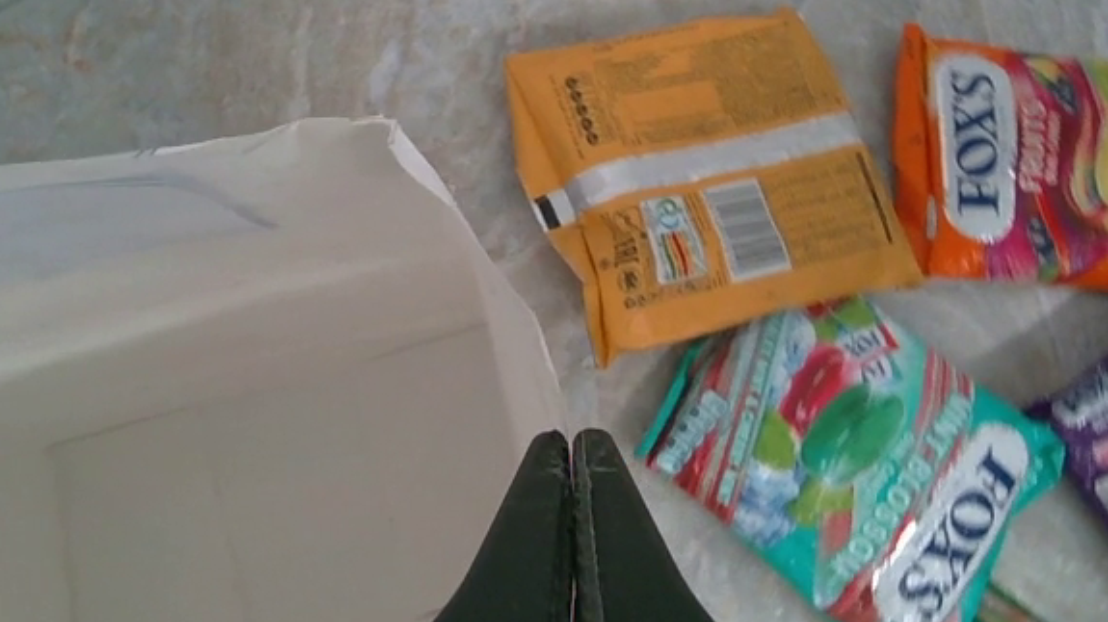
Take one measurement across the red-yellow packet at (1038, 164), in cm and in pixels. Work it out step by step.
True size ≈ 11.7 cm
Endpoints: (1029, 278), (1048, 57)
Size in pixels = √((1048 - 1029)² + (278 - 57)²) = 222 px
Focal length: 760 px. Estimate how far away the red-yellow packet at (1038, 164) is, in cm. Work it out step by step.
Depth = focal length · true size / size in pixels = 760 · 11.7 / 222 = 40.1 cm
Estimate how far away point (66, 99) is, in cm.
37.2
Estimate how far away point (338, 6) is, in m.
0.396
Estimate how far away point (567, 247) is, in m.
0.341
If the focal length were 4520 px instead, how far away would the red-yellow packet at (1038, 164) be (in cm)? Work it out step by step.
Depth = focal length · true size / size in pixels = 4520 · 11.7 / 222 = 238.2 cm
